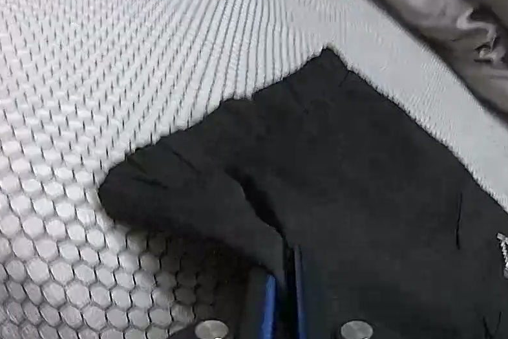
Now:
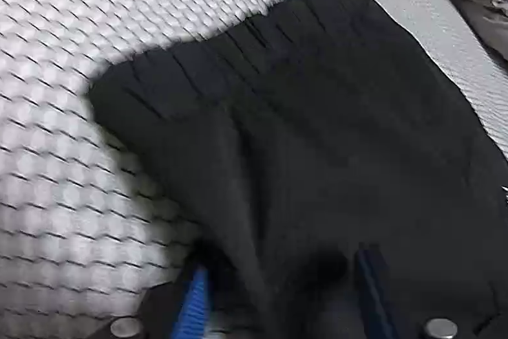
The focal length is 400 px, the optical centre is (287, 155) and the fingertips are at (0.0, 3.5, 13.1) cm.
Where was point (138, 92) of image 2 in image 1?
[143, 177]
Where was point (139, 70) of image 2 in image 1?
[139, 163]
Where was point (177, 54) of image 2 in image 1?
[171, 145]
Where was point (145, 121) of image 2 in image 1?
[152, 200]
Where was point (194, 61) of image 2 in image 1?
[188, 148]
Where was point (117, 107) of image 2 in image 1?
[126, 193]
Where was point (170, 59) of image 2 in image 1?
[166, 150]
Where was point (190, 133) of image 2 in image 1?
[193, 206]
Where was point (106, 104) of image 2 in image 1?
[115, 192]
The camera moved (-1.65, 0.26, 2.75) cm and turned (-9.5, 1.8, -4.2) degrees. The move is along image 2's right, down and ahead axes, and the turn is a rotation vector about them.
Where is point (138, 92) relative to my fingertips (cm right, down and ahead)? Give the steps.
In image 1: (143, 177)
Lens distortion: too large to triangulate
Depth by eye ≈ 14.5 cm
Right of the camera ≈ -5.7 cm
Down from the camera ≈ -2.4 cm
Offset = (right, down, depth) − fingertips = (-5.7, -2.4, 14.5) − (0.0, 3.5, 13.1) = (-5.7, -5.9, 1.4) cm
Between the fingers? no
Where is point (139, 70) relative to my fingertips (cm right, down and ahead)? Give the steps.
In image 1: (139, 163)
Lens distortion: noticeable, but triangulation still works here
With the camera's turn undone = (139, 163) rotated by (9.5, -1.8, 4.2) degrees = (125, 84)
Parallax in x = 125 − 139 = -14 px
Pixels from centre = 125 − 287 = -162 px
Depth = (focal length × move right − pixels from centre × move ahead) ÷ parallax = (400 × (-1.65) − (-162) × 2.75) ÷ (-14) = (-660 − (-445.5)) ÷ (-14) = -214.5 ÷ (-14) = 15.3 cm
Right of the camera ≈ -6.1 cm
Down from the camera ≈ -3.5 cm
Offset = (right, down, depth) − fingertips = (-6.1, -3.5, 15.3) − (0.0, 3.5, 13.1) = (-6.1, -7.0, 2.2) cm
Between the fingers? no
